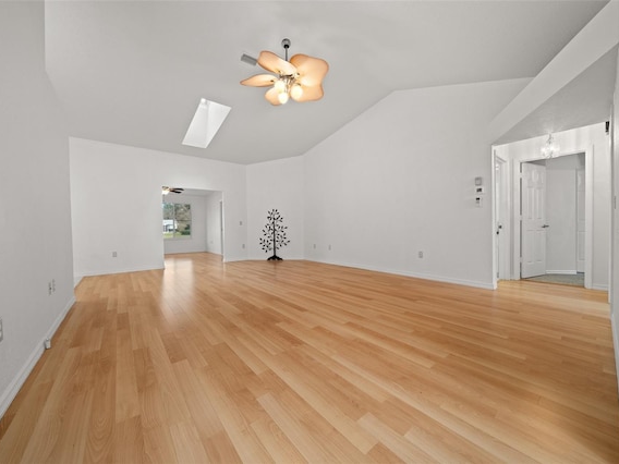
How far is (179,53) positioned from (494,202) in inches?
196

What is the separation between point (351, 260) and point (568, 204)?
4592mm

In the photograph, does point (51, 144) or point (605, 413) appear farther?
point (51, 144)

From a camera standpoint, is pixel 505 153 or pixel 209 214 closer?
pixel 505 153

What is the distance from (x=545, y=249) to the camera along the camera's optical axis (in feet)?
16.7

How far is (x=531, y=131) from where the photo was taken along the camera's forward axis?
10.6 feet

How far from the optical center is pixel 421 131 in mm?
4590

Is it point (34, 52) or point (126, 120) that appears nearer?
point (34, 52)

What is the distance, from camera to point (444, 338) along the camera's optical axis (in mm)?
2180

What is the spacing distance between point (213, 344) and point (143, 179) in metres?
5.52

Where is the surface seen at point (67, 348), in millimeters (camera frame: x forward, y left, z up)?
(2101, 2037, -972)

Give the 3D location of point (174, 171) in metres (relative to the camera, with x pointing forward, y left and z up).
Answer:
(6.48, 3.48, 1.56)

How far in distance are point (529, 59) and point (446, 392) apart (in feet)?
13.4

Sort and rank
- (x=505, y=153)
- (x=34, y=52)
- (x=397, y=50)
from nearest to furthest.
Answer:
(x=34, y=52), (x=397, y=50), (x=505, y=153)

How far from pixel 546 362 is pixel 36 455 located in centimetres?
296

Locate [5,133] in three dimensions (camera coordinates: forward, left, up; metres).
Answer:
(1.60, 1.95, 0.63)

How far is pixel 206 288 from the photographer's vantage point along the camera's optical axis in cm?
415

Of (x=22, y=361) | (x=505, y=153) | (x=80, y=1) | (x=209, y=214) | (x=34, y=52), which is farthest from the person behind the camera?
(x=209, y=214)

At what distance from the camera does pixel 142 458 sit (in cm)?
107

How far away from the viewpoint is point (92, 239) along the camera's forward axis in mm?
5439

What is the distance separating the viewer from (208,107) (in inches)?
227

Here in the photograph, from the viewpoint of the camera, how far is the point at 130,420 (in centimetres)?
128

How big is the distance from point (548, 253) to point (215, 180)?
808 cm
